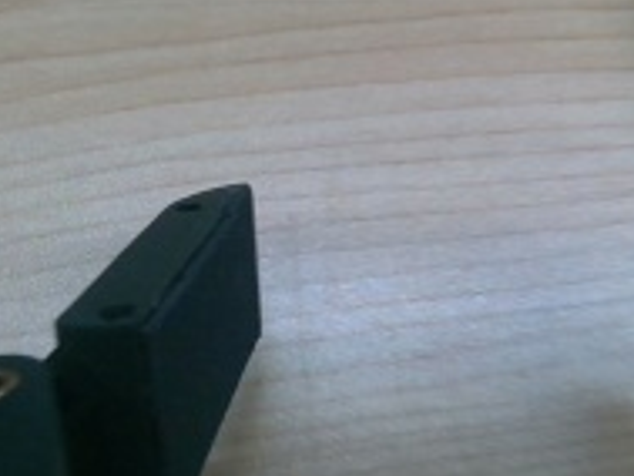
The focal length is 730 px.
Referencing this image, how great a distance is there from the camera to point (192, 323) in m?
0.077

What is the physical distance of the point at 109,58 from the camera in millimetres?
145

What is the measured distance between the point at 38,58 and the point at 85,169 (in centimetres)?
2.8

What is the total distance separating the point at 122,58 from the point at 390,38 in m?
0.053

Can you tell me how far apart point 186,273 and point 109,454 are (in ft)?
0.060

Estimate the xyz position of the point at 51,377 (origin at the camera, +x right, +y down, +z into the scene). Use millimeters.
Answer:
(-24, 13, 71)

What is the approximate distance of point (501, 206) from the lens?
0.129m

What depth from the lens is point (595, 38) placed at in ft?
0.489

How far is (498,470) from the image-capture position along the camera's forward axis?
0.107 metres

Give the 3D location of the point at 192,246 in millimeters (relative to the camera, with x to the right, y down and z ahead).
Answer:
(-13, 1, 81)

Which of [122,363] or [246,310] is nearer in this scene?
[122,363]

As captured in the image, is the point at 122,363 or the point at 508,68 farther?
the point at 508,68

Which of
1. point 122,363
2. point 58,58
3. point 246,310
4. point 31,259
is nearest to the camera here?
point 122,363

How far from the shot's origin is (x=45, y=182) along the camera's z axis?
132 mm

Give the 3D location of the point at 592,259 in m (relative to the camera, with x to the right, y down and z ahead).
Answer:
(0.048, 0.004, 0.124)

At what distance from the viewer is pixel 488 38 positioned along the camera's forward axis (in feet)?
0.488

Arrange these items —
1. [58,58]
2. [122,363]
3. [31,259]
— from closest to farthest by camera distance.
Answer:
[122,363] < [31,259] < [58,58]

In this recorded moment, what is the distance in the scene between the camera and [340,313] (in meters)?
0.120

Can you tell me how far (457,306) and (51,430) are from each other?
0.239ft

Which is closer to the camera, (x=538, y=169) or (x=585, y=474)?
(x=585, y=474)

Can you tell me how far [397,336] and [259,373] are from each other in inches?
0.87

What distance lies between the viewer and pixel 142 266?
3.09 inches

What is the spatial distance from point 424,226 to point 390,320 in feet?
0.061
